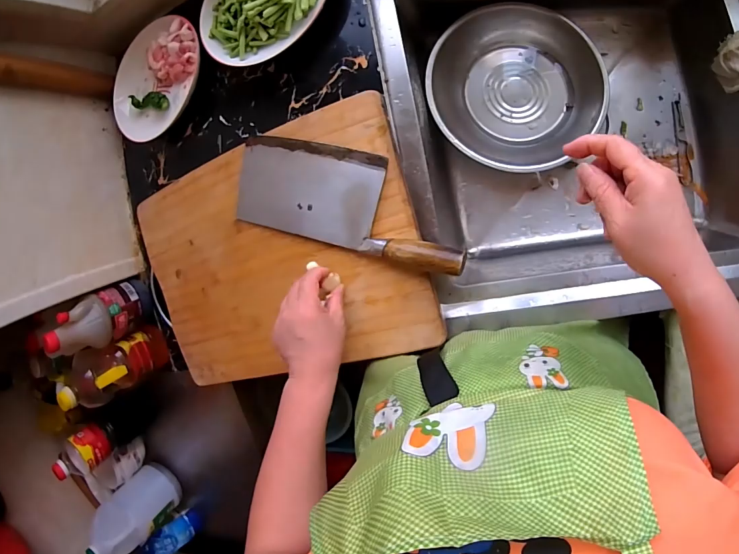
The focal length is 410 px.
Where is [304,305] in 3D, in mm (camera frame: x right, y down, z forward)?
(-67, 28, 423)

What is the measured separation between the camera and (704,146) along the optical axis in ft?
1.66

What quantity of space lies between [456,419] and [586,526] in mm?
117

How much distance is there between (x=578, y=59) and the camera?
1.733 ft

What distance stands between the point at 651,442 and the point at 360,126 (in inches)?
16.70

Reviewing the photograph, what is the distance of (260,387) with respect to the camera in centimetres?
70.1

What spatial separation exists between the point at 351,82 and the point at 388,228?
189mm

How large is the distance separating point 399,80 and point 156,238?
427mm

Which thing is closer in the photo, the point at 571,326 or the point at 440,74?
the point at 571,326

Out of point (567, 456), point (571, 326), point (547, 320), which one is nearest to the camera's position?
point (567, 456)

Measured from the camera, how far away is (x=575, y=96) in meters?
0.57

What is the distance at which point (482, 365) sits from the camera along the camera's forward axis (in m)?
0.37

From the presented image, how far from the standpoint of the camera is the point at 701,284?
20.1 cm

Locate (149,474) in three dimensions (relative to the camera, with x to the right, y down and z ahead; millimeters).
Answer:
(-498, 408, 733)

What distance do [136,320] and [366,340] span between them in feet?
1.30

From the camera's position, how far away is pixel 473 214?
669 millimetres

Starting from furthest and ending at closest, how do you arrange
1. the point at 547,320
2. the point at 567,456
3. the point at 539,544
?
the point at 547,320
the point at 567,456
the point at 539,544

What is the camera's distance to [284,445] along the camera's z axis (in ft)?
1.28

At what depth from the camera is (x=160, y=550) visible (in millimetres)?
689

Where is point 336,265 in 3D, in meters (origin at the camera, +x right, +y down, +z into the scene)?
(-0.040, -0.015, 0.500)

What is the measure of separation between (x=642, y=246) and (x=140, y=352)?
678mm

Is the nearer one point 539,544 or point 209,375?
point 539,544

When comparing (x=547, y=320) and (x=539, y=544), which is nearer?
(x=539, y=544)
